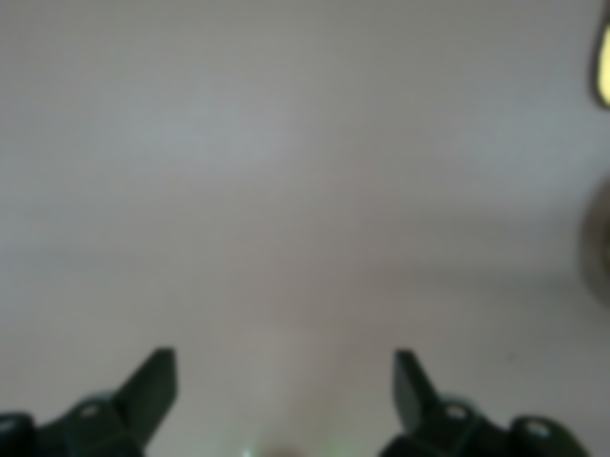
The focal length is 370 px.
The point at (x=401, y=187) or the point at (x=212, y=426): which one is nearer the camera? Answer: The point at (x=401, y=187)
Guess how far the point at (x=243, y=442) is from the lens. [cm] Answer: 70.5cm
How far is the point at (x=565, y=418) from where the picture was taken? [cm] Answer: 64.2cm
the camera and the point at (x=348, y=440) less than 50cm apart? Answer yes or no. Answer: No
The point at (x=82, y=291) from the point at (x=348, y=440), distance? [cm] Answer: 56.7cm
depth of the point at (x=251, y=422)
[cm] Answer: 69.6cm
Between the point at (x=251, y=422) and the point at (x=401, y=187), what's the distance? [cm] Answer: 51.5cm
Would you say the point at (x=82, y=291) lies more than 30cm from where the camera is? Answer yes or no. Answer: Yes
